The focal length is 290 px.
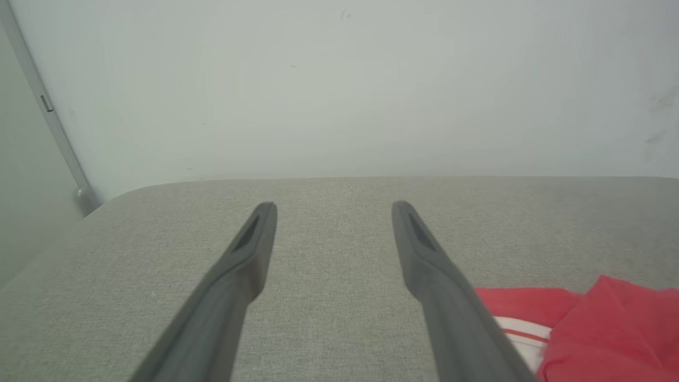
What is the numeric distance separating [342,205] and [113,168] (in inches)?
25.63

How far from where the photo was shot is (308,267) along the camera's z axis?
1.005 ft

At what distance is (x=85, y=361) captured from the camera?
22.5 cm

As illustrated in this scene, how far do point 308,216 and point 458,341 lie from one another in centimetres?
33.7

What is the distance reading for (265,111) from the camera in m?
0.641

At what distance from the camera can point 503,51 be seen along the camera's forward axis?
570mm

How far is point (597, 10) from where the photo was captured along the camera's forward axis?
53.0 centimetres

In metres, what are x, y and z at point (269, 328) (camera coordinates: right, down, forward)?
(-0.059, 0.116, 0.247)

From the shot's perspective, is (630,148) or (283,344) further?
(630,148)

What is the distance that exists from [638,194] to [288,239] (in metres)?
0.538

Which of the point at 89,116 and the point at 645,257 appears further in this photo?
the point at 89,116

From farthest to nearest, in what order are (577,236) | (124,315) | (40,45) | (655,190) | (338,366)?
(40,45) > (655,190) > (577,236) > (124,315) > (338,366)

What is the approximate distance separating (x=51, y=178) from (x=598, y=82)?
1.239 meters

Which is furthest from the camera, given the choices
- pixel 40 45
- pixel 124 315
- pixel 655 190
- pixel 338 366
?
pixel 40 45

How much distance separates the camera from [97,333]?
0.246 meters

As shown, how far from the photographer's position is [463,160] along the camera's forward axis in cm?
68.8

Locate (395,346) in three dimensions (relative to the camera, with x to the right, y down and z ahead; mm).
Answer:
(45, 124, 232)

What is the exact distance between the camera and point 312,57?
58.5 centimetres

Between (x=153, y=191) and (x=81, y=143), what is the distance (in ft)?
1.251

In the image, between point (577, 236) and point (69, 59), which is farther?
point (69, 59)

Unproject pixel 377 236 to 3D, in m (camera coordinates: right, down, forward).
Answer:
(0.045, 0.053, 0.348)

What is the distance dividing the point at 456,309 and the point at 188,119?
0.716 meters

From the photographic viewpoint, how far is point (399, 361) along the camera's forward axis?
22.2cm
